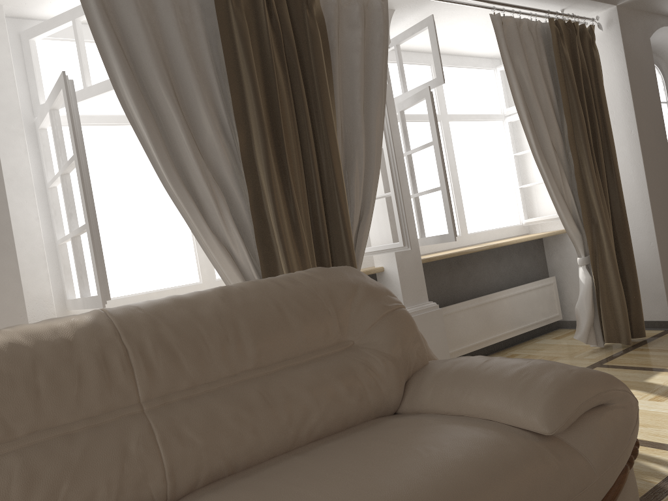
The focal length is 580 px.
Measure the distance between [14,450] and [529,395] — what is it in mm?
1141

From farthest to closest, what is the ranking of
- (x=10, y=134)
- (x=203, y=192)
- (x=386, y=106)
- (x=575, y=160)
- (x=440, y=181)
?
(x=575, y=160), (x=440, y=181), (x=386, y=106), (x=10, y=134), (x=203, y=192)

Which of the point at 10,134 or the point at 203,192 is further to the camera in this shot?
the point at 10,134

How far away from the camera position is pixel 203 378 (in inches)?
57.1

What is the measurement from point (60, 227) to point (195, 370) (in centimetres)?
166

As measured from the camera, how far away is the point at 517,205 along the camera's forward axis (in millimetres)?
4827

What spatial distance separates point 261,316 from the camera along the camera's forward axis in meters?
1.61

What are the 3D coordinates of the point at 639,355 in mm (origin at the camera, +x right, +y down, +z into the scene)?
(1857, 640, 3515)

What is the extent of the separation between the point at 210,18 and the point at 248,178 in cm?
70

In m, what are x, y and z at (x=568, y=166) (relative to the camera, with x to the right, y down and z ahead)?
(1.55, -0.55, 3.82)

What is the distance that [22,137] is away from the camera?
262cm

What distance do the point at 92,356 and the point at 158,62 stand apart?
1331 millimetres

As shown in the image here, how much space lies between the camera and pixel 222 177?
241cm

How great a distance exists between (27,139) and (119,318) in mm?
1695

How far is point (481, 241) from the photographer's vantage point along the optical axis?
4504mm

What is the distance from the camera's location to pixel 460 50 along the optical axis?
446 centimetres

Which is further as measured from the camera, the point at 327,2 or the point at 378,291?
the point at 327,2

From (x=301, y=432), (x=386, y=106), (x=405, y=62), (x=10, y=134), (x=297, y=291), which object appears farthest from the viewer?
(x=405, y=62)

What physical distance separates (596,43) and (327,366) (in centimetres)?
371

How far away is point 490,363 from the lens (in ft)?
5.27

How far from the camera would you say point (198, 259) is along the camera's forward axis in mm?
3164

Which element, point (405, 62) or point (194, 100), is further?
point (405, 62)

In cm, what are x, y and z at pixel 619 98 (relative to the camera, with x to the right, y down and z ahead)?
(203, -109, 412)
